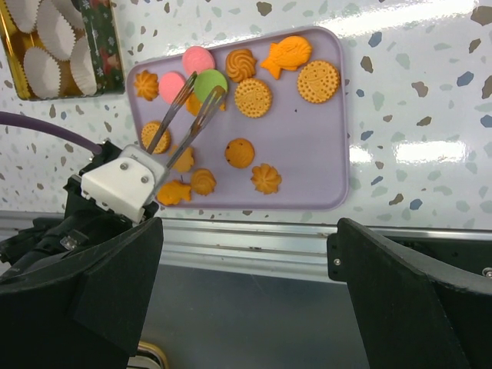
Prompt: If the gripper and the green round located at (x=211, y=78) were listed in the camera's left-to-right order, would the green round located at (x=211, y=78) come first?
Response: yes

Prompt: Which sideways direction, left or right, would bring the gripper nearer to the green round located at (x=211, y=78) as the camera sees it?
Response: left

